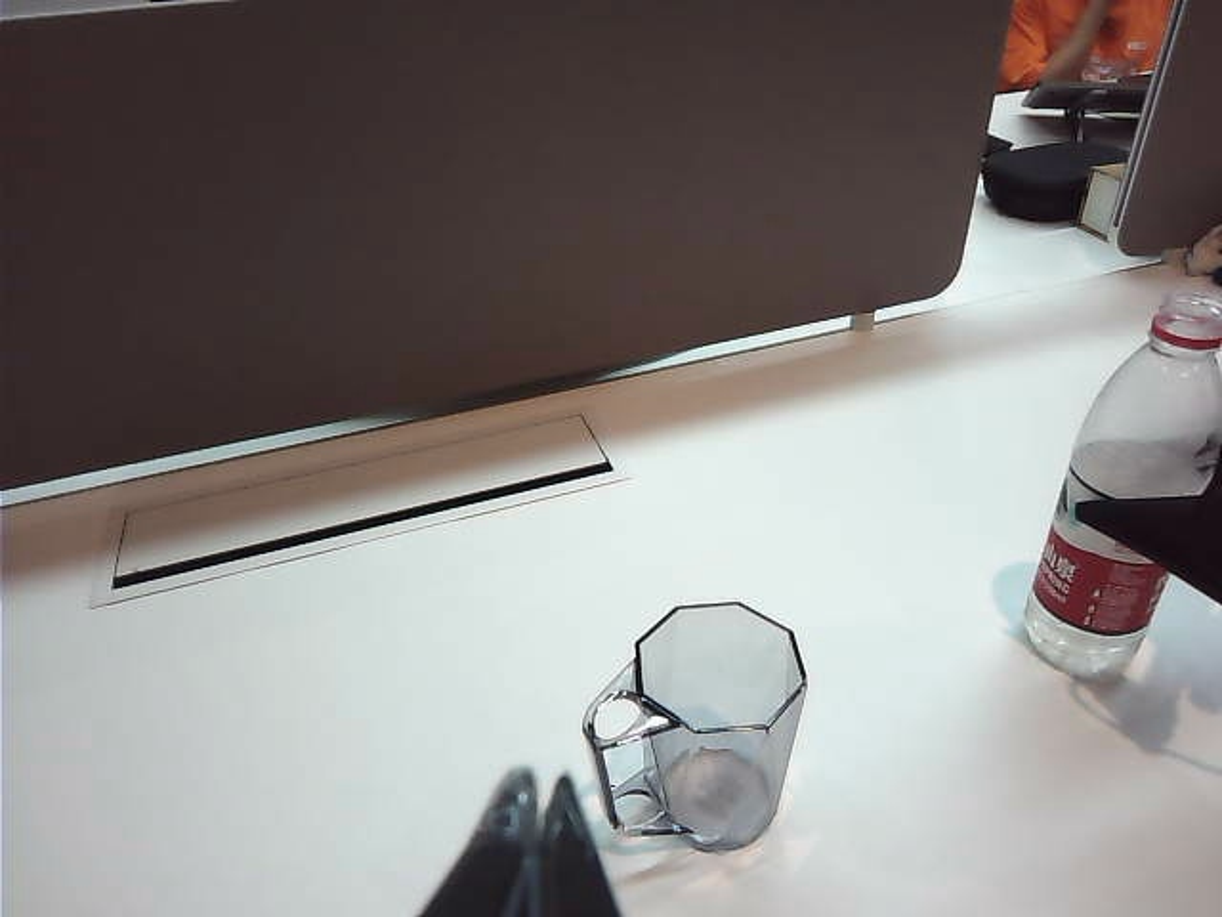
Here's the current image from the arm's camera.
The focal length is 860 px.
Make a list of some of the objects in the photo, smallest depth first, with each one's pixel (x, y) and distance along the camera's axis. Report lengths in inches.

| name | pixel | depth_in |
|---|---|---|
| clear glass mug | [694, 738] | 14.7 |
| clear plastic water bottle | [1154, 428] | 16.9 |
| dark brown desk divider | [235, 220] | 24.1 |
| dark brown desk divider | [1171, 190] | 35.9 |
| black round object | [1045, 182] | 42.2 |

